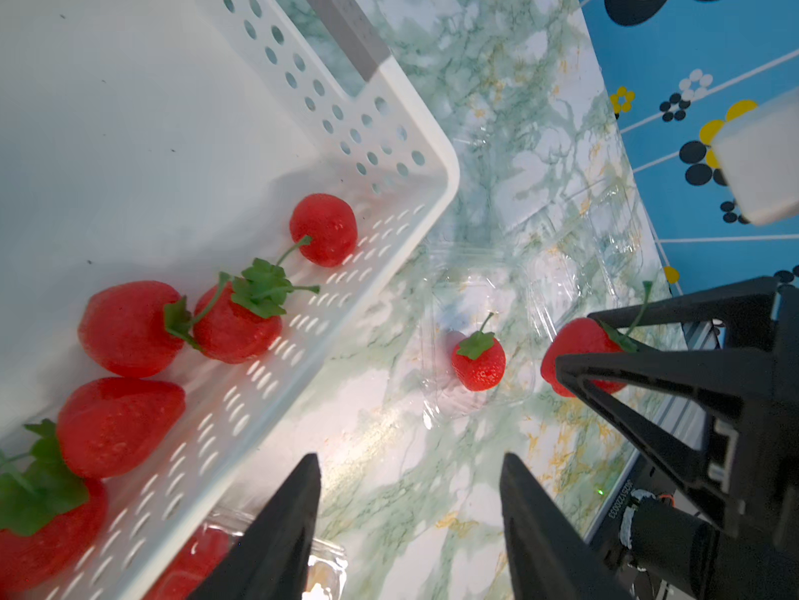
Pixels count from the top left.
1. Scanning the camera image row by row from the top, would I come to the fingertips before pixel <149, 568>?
yes
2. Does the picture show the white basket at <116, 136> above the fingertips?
yes
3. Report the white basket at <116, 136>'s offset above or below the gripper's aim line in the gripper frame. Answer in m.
0.074m up
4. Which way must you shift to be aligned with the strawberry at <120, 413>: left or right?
left
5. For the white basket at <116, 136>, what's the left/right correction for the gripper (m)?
0.143m to the left
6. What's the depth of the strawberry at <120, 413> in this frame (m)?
0.139m
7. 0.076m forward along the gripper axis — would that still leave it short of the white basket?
yes
